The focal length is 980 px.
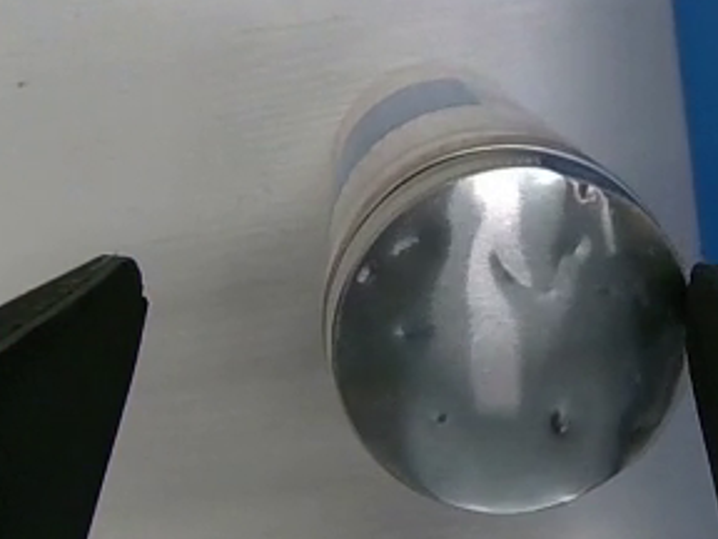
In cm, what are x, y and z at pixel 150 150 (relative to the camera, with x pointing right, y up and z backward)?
(-6.0, 3.5, -29.0)

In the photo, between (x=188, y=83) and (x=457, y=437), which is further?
(x=188, y=83)

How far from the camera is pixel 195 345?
0.308 m

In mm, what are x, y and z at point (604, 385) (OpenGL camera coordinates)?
(38, -18, -151)

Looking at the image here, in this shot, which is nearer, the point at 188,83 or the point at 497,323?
the point at 497,323

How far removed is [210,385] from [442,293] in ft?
0.580

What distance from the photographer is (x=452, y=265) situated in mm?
146

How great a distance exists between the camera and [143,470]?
0.319 meters

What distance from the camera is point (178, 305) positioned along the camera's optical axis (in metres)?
0.304

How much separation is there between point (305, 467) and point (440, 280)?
185mm

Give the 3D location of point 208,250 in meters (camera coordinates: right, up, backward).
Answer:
(-0.045, 0.006, -0.299)

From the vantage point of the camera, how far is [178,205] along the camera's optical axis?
11.61 inches

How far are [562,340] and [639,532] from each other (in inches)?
8.06

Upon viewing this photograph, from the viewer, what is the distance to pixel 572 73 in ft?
0.935

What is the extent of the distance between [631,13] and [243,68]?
0.116m

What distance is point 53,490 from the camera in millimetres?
126

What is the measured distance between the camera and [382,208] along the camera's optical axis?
0.496 ft

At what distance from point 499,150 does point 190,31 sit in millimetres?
157

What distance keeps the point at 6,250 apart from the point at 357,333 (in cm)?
18.2

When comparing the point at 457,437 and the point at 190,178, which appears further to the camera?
the point at 190,178

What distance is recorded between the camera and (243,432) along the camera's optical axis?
31.6 centimetres
